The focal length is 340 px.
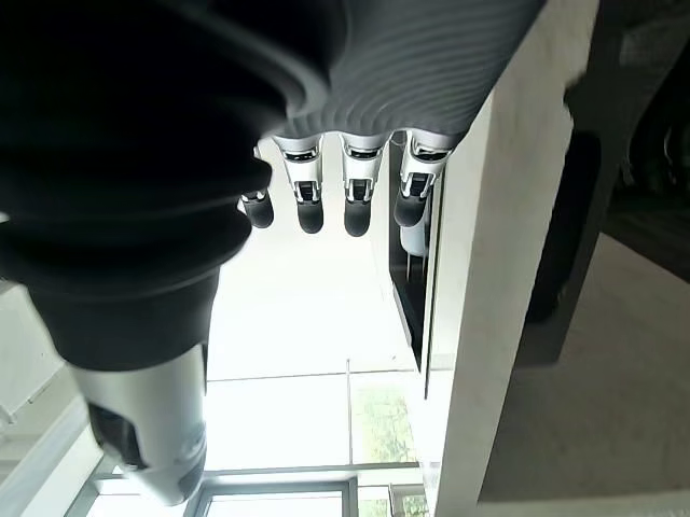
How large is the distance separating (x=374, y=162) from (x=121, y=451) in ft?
0.43

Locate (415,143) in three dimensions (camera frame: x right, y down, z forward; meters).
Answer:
(0.033, -0.050, 0.127)

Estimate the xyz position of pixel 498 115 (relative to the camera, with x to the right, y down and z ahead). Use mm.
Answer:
(57, -54, 113)

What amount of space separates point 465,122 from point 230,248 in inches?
3.20

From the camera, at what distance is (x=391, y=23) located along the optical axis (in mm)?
63

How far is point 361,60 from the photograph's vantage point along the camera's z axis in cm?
7.0

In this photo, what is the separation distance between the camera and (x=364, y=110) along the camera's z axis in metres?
0.09

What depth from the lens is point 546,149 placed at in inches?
4.83

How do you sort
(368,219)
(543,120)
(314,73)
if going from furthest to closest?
(368,219) > (543,120) > (314,73)

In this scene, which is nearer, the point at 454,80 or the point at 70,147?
the point at 70,147

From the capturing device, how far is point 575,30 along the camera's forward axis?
0.10 m

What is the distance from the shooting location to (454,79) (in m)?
0.08

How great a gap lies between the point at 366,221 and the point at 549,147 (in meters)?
0.09

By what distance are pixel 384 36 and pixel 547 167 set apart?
94 mm

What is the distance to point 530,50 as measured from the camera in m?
0.10

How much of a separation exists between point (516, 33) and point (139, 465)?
12.3 cm

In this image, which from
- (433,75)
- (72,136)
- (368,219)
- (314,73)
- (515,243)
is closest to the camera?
(72,136)

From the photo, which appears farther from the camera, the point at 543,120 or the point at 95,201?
the point at 543,120

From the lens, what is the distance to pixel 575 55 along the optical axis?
0.10 m

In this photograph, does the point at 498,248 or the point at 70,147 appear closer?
the point at 70,147

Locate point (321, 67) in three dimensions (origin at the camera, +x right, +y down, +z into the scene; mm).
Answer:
(-1, -38, 62)

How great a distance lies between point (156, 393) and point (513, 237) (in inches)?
5.64

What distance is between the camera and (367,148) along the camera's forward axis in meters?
0.13
